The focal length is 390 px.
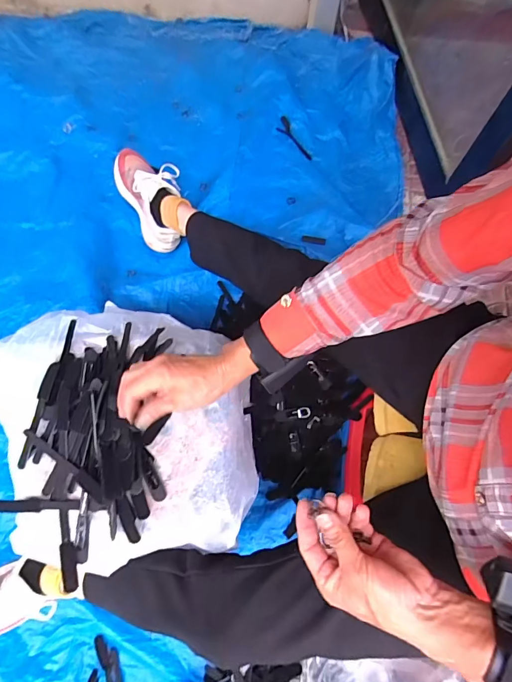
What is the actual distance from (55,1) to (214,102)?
1.975 feet

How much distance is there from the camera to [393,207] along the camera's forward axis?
38.79 inches

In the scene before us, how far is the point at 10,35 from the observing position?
1.07 metres

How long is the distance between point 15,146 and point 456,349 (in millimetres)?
1114

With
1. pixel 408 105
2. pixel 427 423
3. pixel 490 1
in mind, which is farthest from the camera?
pixel 490 1

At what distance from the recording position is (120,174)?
2.906ft

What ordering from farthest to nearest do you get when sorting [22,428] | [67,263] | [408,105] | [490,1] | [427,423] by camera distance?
1. [490,1]
2. [408,105]
3. [67,263]
4. [22,428]
5. [427,423]

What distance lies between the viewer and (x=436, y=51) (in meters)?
1.23

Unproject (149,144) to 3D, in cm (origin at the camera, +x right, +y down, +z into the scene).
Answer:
(-27.7, -51.1, 102.1)

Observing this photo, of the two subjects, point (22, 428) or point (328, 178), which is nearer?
point (22, 428)

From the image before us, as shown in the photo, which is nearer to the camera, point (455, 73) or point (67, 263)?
point (67, 263)

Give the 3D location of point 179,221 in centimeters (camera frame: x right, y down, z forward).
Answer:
(-15.9, -24.8, 81.5)

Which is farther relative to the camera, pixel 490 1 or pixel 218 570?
pixel 490 1

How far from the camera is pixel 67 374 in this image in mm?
558

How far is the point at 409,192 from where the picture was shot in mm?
1013

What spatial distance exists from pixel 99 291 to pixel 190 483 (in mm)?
512

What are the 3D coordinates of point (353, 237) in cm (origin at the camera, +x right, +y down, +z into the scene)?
(23.0, -24.5, 92.8)

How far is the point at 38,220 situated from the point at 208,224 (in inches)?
18.23

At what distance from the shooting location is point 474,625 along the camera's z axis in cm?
30.1

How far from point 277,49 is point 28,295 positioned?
3.207 feet

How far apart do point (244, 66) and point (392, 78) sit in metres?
0.42

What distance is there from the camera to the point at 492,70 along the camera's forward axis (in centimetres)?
124.1

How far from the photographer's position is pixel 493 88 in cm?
124.0
